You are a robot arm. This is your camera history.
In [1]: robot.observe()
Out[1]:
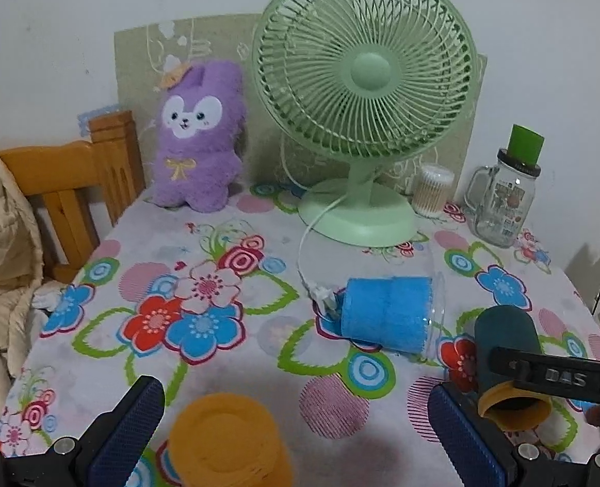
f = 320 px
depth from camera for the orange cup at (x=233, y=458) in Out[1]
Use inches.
4.5 inches
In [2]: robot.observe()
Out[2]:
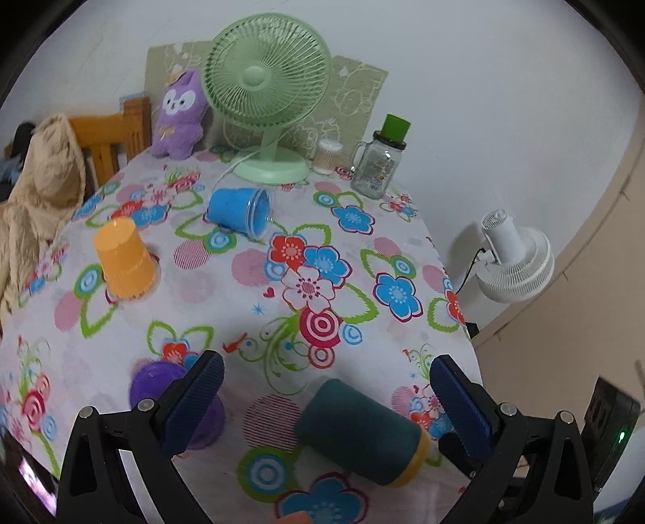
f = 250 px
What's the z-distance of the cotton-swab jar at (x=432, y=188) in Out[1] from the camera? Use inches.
18.2 inches
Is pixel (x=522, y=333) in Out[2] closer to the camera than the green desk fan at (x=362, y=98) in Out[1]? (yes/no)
no
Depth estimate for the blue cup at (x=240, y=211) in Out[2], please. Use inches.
11.9 inches
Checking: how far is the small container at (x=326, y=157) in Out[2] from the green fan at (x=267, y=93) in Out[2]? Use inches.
9.5 inches
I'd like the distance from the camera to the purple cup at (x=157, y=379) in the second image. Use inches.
5.0 inches
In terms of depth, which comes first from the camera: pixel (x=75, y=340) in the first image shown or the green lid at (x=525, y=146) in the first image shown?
pixel (x=75, y=340) in the first image shown
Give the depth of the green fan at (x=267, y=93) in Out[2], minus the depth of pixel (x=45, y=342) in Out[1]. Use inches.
2.2 inches
